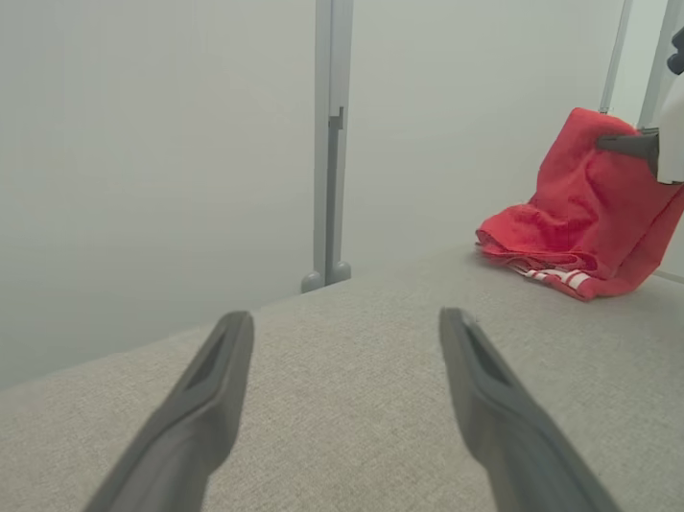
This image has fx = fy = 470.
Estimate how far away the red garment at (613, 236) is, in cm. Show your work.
True size: about 14.9 cm
Edge pixels: (537, 175), (655, 270)
Size in pixels = sqrt((655 - 537)^2 + (270 - 175)^2) = 151 px
Depth = focal length * true size / size in pixels = 470 * 14.9 / 151 = 46.4 cm
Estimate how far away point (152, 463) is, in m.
0.062
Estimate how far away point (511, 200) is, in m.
1.118
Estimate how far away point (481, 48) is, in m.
0.875
